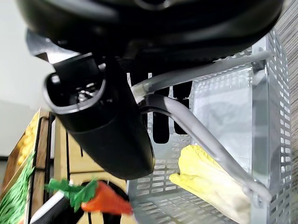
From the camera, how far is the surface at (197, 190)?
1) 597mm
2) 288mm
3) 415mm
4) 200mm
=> 2) 288mm
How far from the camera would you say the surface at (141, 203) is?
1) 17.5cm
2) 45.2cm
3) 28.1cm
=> 3) 28.1cm
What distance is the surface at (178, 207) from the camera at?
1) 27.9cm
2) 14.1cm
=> 1) 27.9cm
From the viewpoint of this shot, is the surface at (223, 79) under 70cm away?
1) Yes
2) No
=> 1) Yes
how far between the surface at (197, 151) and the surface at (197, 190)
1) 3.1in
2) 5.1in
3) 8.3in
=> 1) 3.1in
